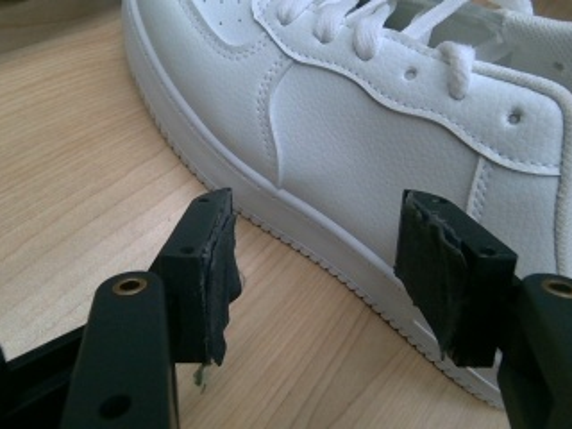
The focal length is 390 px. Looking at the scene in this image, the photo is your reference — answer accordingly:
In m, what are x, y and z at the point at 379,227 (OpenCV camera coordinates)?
(0.032, 0.005, 0.135)

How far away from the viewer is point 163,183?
0.17 m

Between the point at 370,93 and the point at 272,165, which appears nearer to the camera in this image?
the point at 370,93

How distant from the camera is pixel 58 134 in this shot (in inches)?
6.47

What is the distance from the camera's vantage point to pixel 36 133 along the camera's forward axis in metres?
0.16

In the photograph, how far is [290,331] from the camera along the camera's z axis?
15.9 cm

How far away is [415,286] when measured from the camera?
95mm

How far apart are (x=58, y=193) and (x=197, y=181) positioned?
0.06m

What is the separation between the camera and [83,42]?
0.19 m

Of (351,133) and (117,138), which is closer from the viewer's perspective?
(351,133)

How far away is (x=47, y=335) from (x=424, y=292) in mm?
125

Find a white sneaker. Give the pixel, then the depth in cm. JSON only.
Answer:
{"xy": [365, 134], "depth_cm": 12.9}

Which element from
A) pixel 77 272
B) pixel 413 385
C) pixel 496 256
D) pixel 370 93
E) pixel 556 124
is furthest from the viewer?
pixel 413 385

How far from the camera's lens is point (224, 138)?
0.495 ft

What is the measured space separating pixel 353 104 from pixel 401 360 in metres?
0.11

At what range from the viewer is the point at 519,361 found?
0.07 m

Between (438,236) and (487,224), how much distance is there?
3.3cm

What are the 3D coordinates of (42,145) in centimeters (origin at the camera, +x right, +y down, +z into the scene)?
(-10.3, -2.9, 16.0)
